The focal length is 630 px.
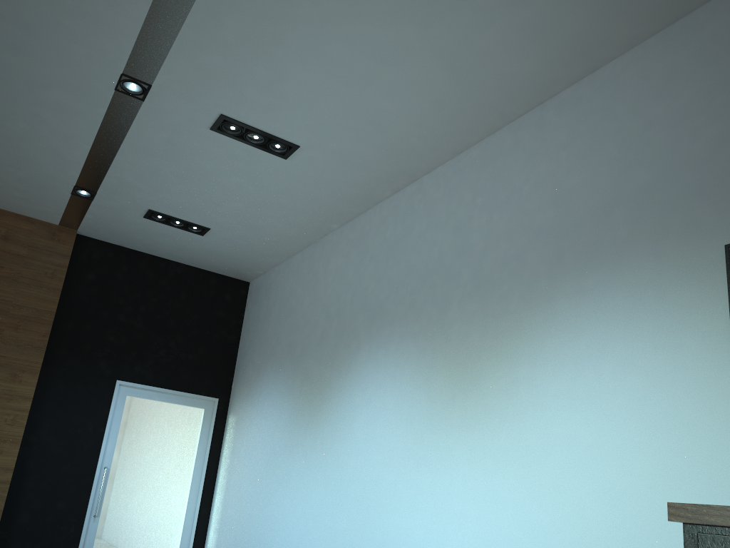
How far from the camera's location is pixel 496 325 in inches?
155

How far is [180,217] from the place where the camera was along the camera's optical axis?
21.2ft

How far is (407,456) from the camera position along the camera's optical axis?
4.39 metres

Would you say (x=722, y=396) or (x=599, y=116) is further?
(x=599, y=116)

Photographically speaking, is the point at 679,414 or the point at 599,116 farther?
the point at 599,116

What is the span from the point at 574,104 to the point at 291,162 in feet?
7.52

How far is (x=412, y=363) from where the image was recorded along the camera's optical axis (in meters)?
4.62

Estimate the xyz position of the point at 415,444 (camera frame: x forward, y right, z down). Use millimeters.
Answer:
(4344, 346, 974)

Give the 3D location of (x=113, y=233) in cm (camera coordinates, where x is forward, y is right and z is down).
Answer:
(709, -282, -78)

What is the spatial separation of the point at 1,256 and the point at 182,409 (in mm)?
2551

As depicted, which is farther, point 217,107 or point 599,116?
point 217,107

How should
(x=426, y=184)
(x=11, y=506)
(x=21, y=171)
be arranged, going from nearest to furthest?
(x=426, y=184), (x=21, y=171), (x=11, y=506)

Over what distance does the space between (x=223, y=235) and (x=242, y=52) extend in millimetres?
3071

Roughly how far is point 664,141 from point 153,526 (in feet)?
20.9

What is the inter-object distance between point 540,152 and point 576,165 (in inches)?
14.3

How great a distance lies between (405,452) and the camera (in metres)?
4.42

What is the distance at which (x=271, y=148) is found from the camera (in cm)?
499

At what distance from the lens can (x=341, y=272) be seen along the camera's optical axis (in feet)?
19.7

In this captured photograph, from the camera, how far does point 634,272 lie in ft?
10.4

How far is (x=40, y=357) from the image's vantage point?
6660 mm

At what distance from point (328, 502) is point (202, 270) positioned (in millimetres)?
3857

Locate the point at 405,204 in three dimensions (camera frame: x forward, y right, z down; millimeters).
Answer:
(5277, 343, -825)

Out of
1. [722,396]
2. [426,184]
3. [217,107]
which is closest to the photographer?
[722,396]
